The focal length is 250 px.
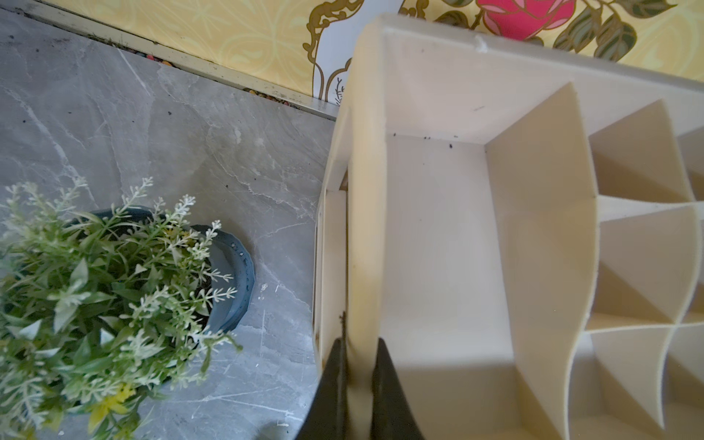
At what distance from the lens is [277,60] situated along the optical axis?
1.163 feet

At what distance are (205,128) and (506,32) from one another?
1.264ft

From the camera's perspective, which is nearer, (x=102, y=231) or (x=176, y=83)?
(x=102, y=231)

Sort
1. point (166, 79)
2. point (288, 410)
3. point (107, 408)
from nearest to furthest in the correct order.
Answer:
1. point (107, 408)
2. point (288, 410)
3. point (166, 79)

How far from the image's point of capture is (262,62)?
1.194 feet

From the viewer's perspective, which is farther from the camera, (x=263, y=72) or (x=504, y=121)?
(x=263, y=72)

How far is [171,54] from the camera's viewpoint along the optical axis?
361 mm

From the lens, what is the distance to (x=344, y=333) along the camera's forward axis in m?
0.09

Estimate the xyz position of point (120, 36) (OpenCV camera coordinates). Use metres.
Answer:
(-0.333, -0.236, 0.349)

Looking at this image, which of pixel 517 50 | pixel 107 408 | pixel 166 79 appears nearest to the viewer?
pixel 517 50

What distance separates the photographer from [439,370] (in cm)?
15.0

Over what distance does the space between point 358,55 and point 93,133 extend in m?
0.40

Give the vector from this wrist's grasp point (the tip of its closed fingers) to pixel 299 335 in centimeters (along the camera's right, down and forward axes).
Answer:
(-7.1, 9.5, 21.9)

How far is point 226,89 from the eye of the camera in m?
0.36

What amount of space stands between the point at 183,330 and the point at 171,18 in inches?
15.08

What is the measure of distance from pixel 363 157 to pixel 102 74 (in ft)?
1.48

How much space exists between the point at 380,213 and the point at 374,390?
5.1cm

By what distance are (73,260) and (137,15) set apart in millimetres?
366

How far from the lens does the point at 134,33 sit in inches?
14.31

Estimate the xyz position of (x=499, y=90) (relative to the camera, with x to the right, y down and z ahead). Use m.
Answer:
(0.071, -0.056, 0.120)

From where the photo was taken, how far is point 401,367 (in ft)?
0.48

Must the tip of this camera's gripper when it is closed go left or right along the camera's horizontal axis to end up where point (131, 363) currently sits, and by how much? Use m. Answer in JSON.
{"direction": "left", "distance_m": 0.119}

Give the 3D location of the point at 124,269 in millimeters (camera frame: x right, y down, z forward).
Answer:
(-151, 34, 161)

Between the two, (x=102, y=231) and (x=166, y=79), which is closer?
(x=102, y=231)

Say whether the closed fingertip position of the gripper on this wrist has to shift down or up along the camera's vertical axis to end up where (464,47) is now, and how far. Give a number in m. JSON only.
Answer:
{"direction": "up", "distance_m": 0.111}

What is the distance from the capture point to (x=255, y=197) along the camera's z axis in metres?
0.34

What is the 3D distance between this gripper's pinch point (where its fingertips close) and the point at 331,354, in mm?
15
